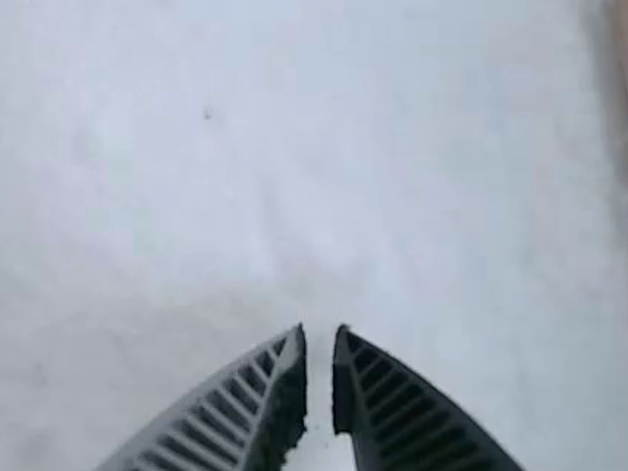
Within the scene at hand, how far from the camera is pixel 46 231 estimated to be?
15.2 cm

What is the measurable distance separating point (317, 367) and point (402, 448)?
49 millimetres

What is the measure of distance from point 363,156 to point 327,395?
53 millimetres

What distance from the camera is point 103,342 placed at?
148 mm

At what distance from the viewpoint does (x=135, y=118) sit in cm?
15.2

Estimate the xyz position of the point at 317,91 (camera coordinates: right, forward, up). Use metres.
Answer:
(0.001, 0.149, 0.032)

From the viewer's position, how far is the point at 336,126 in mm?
148

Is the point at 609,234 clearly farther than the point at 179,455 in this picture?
Yes

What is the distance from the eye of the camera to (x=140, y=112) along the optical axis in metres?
0.152

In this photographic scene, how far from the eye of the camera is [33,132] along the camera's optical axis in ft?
0.506

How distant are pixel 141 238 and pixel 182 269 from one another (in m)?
0.012

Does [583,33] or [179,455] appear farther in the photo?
[583,33]

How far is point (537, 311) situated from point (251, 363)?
0.064 meters

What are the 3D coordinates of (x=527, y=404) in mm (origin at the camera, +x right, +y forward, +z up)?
(45, 139, -36)

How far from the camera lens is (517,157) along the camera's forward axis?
144 millimetres

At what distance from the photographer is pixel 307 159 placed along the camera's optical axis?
0.486ft

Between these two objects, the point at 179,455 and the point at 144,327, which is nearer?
the point at 179,455

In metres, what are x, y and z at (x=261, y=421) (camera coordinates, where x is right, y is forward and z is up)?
(-0.008, 0.102, -0.029)

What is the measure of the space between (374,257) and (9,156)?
0.086 m

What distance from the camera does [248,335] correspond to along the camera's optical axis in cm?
14.6

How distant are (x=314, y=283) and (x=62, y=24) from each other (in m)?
0.084
